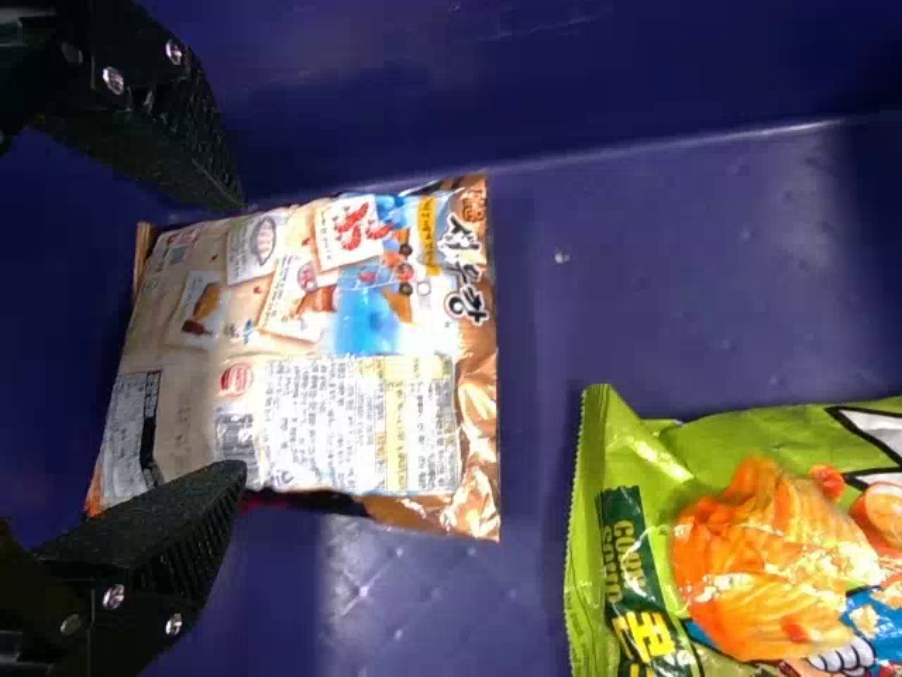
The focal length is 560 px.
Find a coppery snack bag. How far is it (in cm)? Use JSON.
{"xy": [312, 342], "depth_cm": 25.6}
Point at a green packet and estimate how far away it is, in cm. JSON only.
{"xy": [687, 543], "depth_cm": 20.4}
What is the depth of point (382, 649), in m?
0.26
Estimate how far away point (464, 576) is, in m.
0.26
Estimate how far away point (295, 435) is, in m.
0.25
